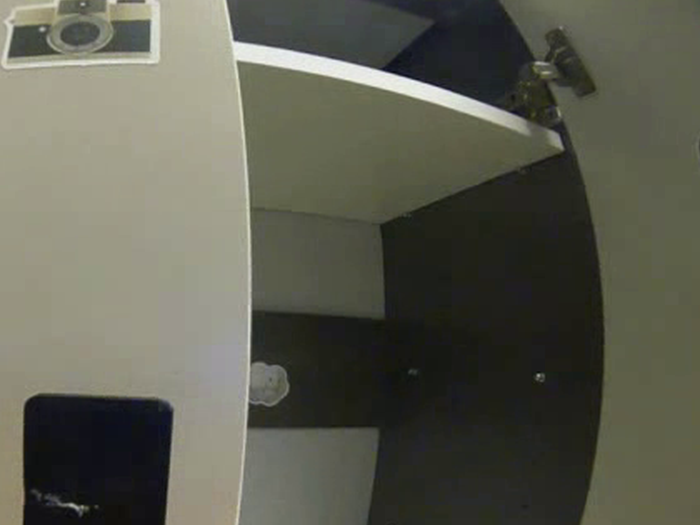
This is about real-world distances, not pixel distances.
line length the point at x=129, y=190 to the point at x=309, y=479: 17.3 inches.
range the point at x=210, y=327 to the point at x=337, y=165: 11.6 inches.
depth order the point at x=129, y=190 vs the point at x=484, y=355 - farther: The point at x=484, y=355.
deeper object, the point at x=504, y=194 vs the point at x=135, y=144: The point at x=504, y=194.
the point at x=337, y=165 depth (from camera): 16.5 inches.
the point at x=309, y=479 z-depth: 19.7 inches.
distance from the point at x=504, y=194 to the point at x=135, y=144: 12.5 inches.
